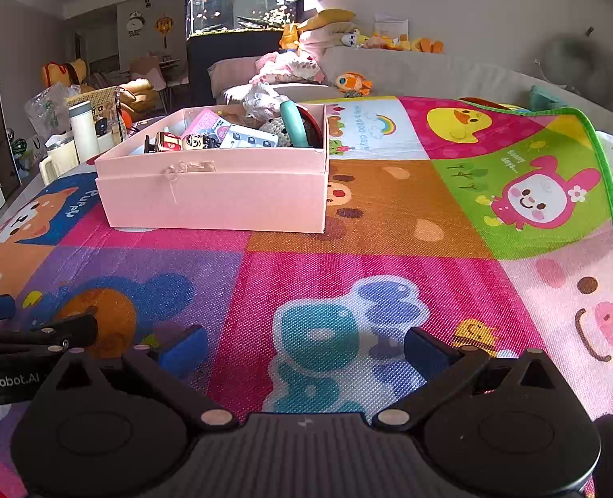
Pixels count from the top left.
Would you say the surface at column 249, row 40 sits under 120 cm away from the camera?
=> Nope
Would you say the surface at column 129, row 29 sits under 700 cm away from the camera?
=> Yep
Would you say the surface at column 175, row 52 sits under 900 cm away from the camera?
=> Yep
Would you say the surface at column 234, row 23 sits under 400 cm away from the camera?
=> Yep
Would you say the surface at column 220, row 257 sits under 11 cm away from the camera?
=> Nope
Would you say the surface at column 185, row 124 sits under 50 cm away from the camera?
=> Yep
